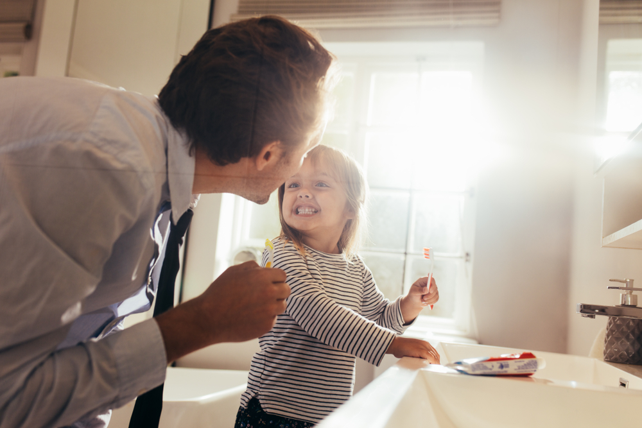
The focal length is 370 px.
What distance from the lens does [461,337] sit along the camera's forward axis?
95 centimetres

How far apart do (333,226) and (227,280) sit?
432mm

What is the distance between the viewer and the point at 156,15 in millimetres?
586

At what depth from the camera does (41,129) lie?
1.16 feet

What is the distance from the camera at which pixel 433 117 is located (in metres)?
0.99

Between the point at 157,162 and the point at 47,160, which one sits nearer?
the point at 47,160

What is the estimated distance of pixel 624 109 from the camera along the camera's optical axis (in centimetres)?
81

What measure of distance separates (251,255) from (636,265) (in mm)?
779

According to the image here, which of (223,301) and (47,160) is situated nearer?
(47,160)

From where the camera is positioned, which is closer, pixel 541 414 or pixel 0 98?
pixel 0 98

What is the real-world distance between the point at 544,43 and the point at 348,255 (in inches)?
28.0

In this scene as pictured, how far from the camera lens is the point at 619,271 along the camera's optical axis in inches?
31.6

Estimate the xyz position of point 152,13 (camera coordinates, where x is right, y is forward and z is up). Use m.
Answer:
(-0.26, 0.59, 0.31)

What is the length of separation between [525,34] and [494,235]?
50 cm

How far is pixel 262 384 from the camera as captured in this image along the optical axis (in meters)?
0.72

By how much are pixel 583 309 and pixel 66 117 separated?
866 mm

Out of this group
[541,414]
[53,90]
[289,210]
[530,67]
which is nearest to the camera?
[53,90]

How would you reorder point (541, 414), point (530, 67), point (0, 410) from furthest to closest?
point (530, 67) > point (541, 414) > point (0, 410)

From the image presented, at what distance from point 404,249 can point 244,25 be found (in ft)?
2.04

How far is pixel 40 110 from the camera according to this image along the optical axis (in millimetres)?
357

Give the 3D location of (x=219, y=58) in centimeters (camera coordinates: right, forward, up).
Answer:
(-13, 49, 20)

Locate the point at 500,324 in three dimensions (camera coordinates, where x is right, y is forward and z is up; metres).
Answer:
(0.45, 0.94, -0.28)

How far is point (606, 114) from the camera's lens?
34.8 inches
